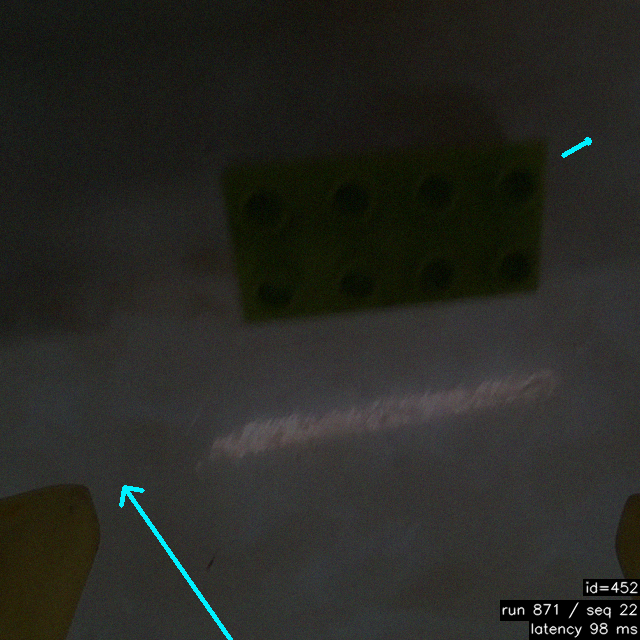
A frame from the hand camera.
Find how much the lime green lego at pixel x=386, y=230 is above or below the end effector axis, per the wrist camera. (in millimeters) Up 44mm
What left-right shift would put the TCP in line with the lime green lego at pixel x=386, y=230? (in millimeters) Right 5mm
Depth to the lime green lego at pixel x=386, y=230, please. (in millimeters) About 102mm
